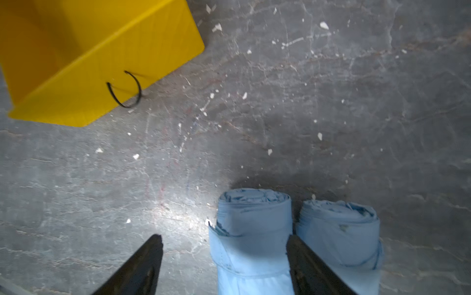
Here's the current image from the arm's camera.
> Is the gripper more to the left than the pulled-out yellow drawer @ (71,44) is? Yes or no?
no
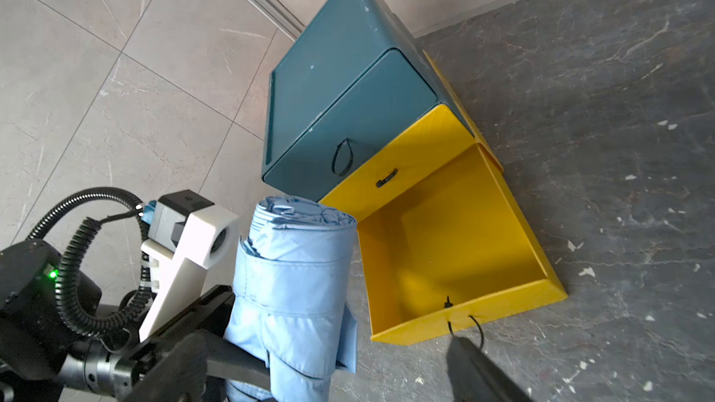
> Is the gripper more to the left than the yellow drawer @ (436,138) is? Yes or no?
yes
